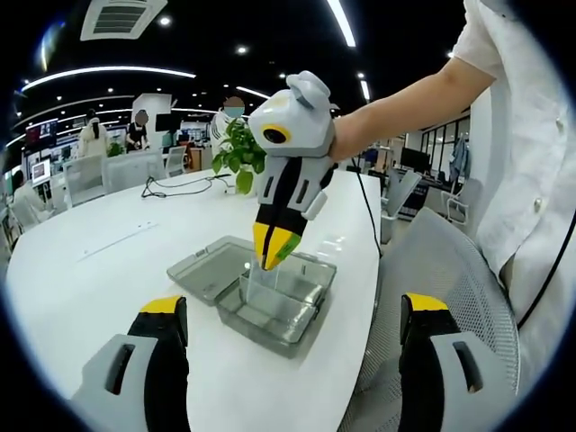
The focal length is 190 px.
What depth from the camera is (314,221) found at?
1.866ft

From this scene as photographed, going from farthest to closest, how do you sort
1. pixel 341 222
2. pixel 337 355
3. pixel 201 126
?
pixel 201 126 > pixel 341 222 > pixel 337 355

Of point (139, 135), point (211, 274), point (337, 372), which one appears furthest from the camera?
point (139, 135)

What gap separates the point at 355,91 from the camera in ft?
13.401

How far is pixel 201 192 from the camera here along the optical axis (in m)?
0.756

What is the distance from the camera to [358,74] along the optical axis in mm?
3288

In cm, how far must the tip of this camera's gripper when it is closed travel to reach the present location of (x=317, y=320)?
15.6

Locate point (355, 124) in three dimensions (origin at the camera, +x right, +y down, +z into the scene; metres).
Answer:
(0.079, -0.113, 0.210)

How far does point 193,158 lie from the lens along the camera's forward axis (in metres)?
3.957

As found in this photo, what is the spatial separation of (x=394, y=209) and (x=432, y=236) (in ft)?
3.538

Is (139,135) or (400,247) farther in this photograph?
(139,135)

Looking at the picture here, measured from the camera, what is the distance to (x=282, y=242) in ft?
0.596

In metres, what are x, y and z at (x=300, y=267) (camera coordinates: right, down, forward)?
(0.014, 0.091, 0.316)

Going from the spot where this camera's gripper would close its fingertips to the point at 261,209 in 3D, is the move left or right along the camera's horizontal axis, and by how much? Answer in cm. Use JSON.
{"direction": "left", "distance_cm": 3.7}

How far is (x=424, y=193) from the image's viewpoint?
236.6cm

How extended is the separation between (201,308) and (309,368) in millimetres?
172

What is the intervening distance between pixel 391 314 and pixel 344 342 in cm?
9.4

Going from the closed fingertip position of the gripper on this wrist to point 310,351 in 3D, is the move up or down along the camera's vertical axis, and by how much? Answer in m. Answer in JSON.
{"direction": "down", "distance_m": 0.111}

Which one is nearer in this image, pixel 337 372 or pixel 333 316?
pixel 337 372

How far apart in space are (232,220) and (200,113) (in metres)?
5.958

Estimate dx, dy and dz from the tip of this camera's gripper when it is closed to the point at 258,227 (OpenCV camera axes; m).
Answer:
(-0.039, -0.045, 0.085)

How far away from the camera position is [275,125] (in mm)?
152

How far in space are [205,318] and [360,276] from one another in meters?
0.282

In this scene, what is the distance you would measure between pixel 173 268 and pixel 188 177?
0.936 meters

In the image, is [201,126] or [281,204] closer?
[281,204]

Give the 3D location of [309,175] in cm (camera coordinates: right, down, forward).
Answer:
(1.7, -3.9, 18.9)

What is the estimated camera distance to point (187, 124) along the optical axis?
460.9 centimetres
